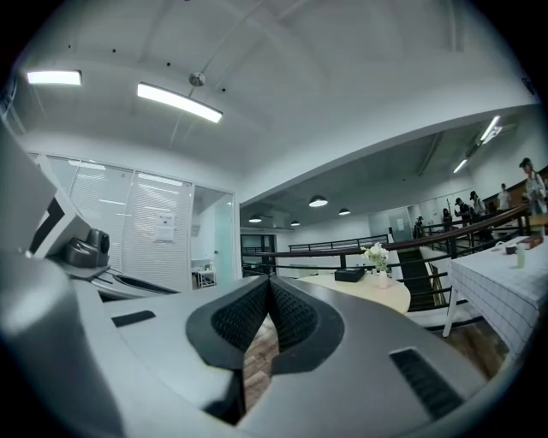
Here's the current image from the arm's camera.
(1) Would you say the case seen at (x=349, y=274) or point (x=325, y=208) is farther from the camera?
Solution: point (x=325, y=208)
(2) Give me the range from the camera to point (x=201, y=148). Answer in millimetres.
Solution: 2189 millimetres
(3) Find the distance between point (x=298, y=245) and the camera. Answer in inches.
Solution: 256.1 inches
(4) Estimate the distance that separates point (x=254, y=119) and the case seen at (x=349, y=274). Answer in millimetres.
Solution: 2714 millimetres
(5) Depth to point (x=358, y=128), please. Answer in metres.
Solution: 1.202 metres
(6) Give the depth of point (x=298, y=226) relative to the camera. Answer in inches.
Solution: 265.1 inches
